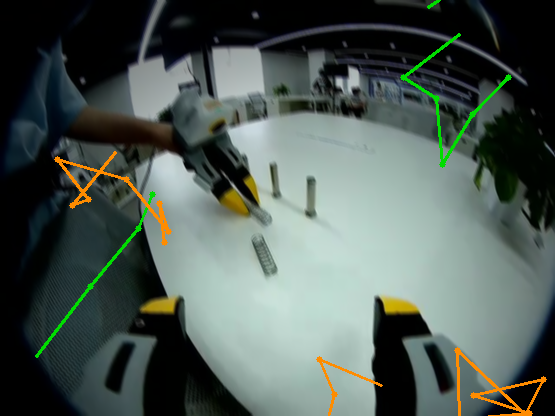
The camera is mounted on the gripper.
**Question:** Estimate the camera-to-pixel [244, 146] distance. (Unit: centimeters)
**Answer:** 57

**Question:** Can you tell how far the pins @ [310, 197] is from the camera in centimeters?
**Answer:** 25

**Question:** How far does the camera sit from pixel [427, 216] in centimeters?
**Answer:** 24

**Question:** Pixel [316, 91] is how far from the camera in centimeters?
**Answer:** 347

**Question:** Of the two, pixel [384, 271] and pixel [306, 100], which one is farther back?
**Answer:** pixel [306, 100]

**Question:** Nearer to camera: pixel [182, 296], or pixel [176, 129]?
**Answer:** pixel [182, 296]

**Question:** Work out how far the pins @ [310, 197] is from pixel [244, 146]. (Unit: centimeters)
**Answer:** 42

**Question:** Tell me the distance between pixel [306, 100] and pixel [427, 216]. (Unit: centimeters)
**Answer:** 430

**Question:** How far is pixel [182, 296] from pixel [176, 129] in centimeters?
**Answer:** 21

